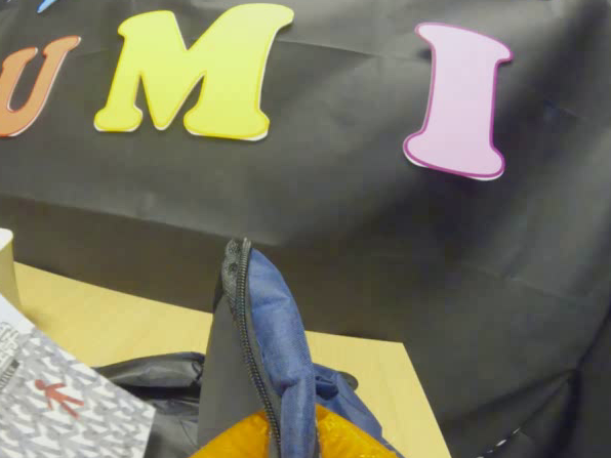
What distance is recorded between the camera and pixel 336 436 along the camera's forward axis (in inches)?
3.86

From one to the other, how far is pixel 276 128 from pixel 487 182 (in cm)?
34.4

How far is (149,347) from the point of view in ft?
1.522

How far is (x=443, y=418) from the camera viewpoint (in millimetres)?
560

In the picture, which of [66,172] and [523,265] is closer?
[523,265]

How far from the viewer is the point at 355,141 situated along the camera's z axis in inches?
19.60

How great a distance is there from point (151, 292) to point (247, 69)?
0.507 meters

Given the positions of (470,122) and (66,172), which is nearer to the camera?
(470,122)

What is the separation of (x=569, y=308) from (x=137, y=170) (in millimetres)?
844

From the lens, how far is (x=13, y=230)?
586 millimetres

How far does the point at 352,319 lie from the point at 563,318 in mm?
418

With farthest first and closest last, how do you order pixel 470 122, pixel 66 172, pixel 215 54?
pixel 66 172 > pixel 215 54 > pixel 470 122

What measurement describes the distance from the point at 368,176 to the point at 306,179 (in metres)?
0.095

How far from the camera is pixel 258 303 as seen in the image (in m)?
0.140

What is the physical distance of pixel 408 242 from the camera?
1.726ft

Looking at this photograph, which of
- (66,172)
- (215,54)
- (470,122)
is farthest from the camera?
(66,172)

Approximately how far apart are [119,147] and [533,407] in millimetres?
1042

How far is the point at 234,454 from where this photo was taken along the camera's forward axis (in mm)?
84

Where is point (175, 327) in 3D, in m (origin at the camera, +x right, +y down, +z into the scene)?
(-0.231, 0.191, 0.544)

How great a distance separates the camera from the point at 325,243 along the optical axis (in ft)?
1.764

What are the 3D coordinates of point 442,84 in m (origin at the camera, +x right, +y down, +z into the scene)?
(0.210, -0.264, 0.454)

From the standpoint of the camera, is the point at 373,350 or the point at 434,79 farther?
the point at 373,350

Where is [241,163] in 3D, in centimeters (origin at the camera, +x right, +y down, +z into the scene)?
(-10.1, -12.4, 53.3)
